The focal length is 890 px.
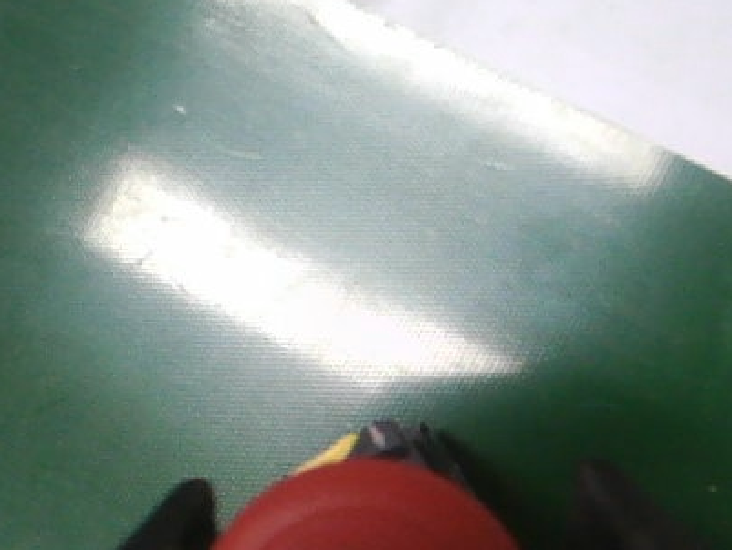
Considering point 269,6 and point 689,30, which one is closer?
point 269,6

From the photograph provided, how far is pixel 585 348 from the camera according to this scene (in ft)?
0.55

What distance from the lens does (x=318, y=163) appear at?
0.18 meters

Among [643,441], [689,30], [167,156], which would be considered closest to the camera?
[643,441]

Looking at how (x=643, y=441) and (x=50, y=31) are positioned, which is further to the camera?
(x=50, y=31)

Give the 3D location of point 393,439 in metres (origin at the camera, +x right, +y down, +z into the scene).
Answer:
(0.005, 0.027, 0.148)

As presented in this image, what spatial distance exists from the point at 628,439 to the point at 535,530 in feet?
0.08

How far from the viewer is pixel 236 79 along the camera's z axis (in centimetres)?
18.4

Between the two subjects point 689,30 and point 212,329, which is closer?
point 212,329

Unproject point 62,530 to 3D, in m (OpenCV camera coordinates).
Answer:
(-0.059, 0.050, 0.175)

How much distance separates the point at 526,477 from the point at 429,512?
0.08 m

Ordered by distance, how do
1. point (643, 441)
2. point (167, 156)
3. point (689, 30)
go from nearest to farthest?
1. point (643, 441)
2. point (167, 156)
3. point (689, 30)

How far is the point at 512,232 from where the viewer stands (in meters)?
0.17

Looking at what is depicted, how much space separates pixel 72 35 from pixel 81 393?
0.07 metres

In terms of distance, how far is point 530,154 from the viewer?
0.569ft

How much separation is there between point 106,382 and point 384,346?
5.6 cm

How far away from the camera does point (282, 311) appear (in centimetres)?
17.6

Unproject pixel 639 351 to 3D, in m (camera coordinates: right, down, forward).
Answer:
(0.051, 0.014, 0.165)

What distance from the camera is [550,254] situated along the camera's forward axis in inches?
6.69

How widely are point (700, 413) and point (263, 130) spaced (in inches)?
3.94

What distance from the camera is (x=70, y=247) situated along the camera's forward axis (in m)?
0.18

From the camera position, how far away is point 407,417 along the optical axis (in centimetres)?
16.9

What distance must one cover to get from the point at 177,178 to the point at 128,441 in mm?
53
